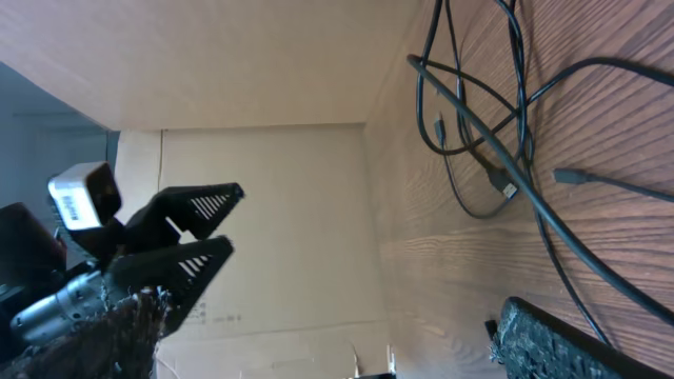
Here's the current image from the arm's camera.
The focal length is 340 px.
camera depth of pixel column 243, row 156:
112.1 cm
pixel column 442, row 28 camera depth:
48.7 cm
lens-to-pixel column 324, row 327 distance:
103.2 cm
